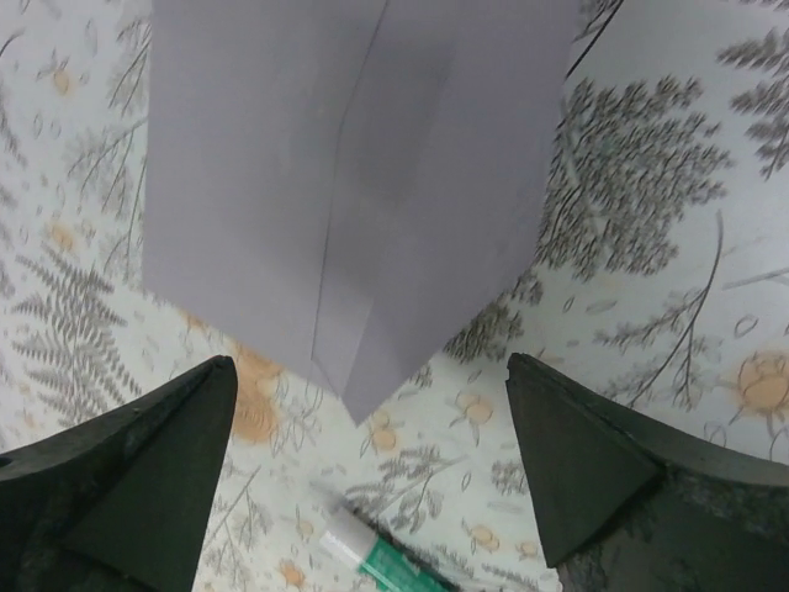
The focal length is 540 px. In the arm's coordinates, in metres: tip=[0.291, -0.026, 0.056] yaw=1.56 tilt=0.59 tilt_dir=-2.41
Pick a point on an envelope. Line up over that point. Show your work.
Envelope: pixel (351, 122)
Going straight down, the gripper lands at: (431, 295)
Offset right in the picture ≈ -0.030 m
Offset up in the picture ≈ 0.058 m
Picture right, in the arm's axes = (cos(yaw), sin(yaw)) = (cos(1.56), sin(1.56)) = (0.011, 1.000)
Picture up, in the arm's axes = (-sin(yaw), cos(yaw)) = (-1.000, 0.011)
Move = offset right × picture right + offset up × picture up = -0.030 × (0.011, 1.000) + 0.058 × (-1.000, 0.011) = (-0.058, -0.029) m
New position = tip + move = (0.291, -0.026) + (-0.058, -0.029) = (0.233, -0.055) m
Length of the move = √((-0.058)² + (-0.029)²) = 0.065 m
Lined up to begin with (within 0.02 m)? 0.065 ≥ 0.02, so no
